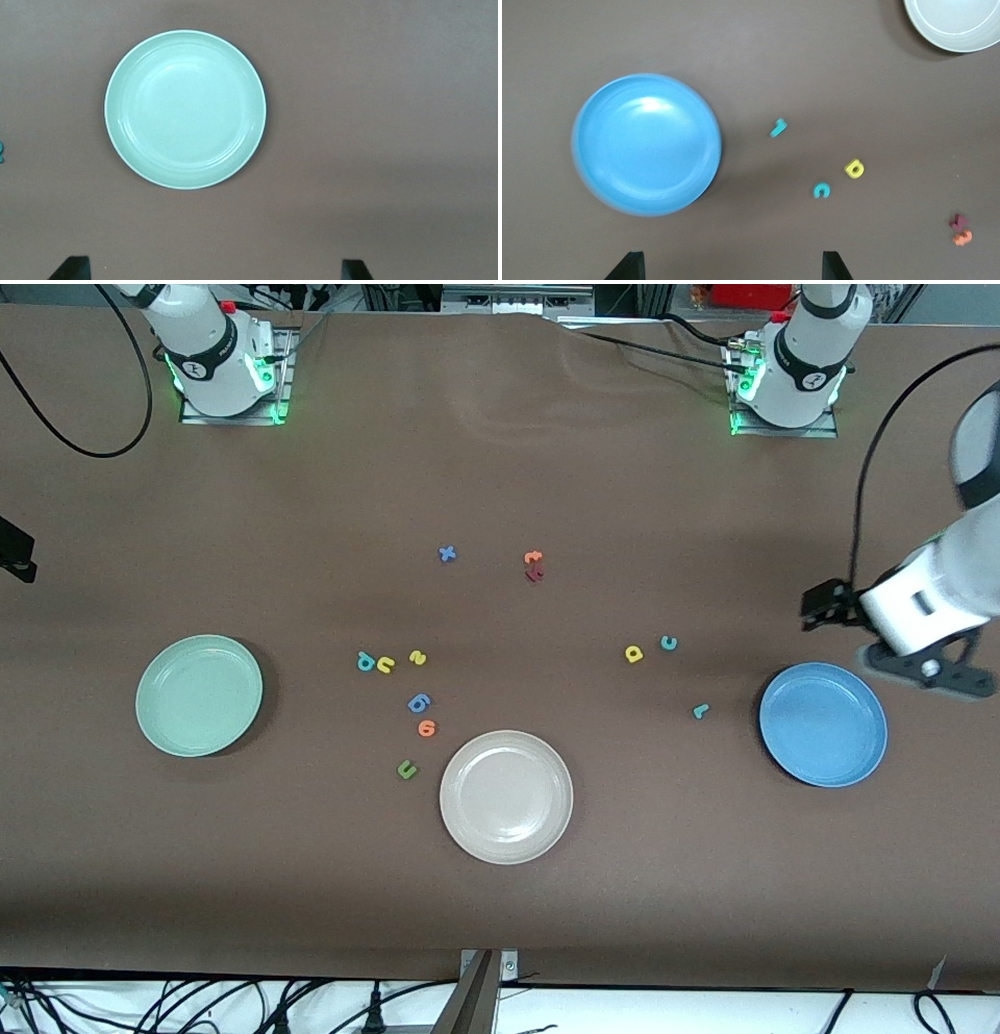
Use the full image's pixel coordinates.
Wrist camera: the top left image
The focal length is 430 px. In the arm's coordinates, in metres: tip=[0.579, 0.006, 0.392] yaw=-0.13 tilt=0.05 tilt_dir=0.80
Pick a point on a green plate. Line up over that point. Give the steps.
Green plate: at (185, 109)
Going straight down, the gripper lands at: (228, 136)
Gap right in the image ~ -0.054 m
Gap up in the image ~ 0.037 m
Image right, in the arm's axes = (cos(yaw), sin(yaw)) = (cos(-0.13), sin(-0.13)) = (0.992, -0.130)
Image up, in the arm's axes = (-sin(yaw), cos(yaw)) = (0.130, 0.992)
Move = gap right * image right + gap up * image up = -0.054 * (0.992, -0.130) + 0.037 * (0.130, 0.992) = (-0.049, 0.044) m
Goal = tip + move = (0.579, 0.006) + (-0.049, 0.044) = (0.530, 0.050) m
Distance to move = sqrt((-0.049)**2 + 0.044**2) = 0.066 m
Lined up already (within 0.02 m)? 0.066 >= 0.02, so no
